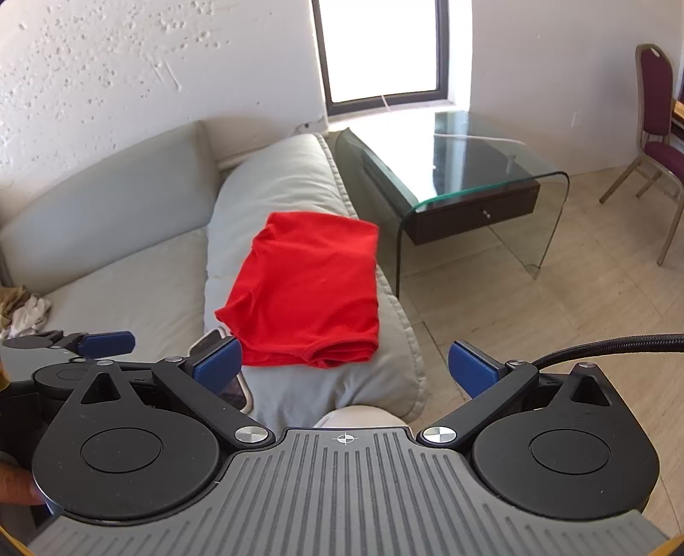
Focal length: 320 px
The point at 594,248 vs the point at 156,145: how much deeper into the scene is the first? (in mm)

469 millimeters

From the camera, how far is the point at 356,539? (in mm)

34 millimeters

I'd like the distance from the camera to the point at 488,245. (in mm)

1173 millimeters

What's the distance from my viewpoint to the point at 272,421? (in mm)

373 millimeters

Estimate how far from the lens the point at 278,107 is. (in mm)

803 millimeters

So how far away from us is the point at 514,209 in this picture? (in mm)

802 millimeters

